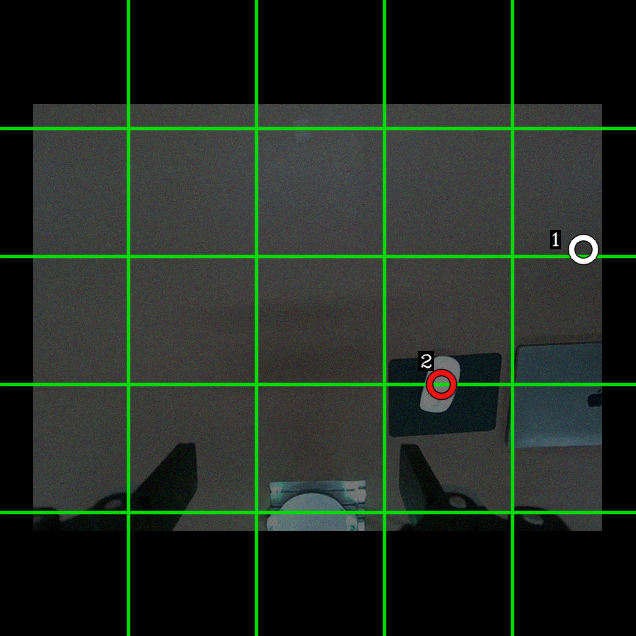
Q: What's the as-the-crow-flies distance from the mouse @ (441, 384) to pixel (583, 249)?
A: 0.326 meters
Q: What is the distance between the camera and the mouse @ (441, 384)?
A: 0.626 meters
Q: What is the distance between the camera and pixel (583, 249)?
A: 0.571 meters
